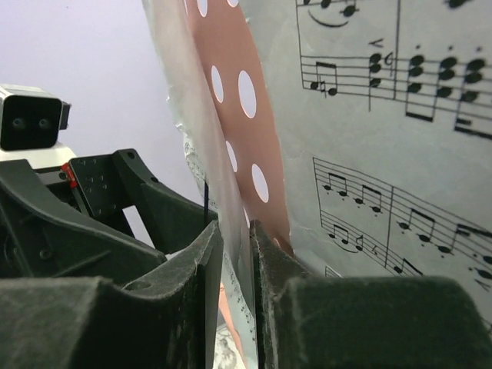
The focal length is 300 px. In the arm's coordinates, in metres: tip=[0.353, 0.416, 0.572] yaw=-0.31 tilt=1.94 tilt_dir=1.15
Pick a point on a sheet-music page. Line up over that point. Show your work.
Sheet-music page: at (380, 84)
Spot straight below the gripper: (251, 263)
Offset right in the image ≈ 0.051 m
Offset up in the image ≈ -0.067 m, after correcting for the viewing angle (in raw pixels, the point is above the landing spot)
Image right, in the arm's axes = (cos(yaw), sin(yaw)) = (cos(-0.31), sin(-0.31)) = (0.952, -0.305)
Image up, in the arm's axes = (-sin(yaw), cos(yaw)) = (0.305, 0.952)
Move = offset right × image right + offset up × image up = 0.051 × (0.952, -0.305) + (-0.067) × (0.305, 0.952) = (0.028, -0.079) m
Target = tip + move = (0.353, 0.416) + (0.028, -0.079) = (0.381, 0.337) m
Length of the move = √(0.028² + (-0.079)²) = 0.084 m
Lined up to begin with (within 0.02 m)? 0.084 ≥ 0.02, so no
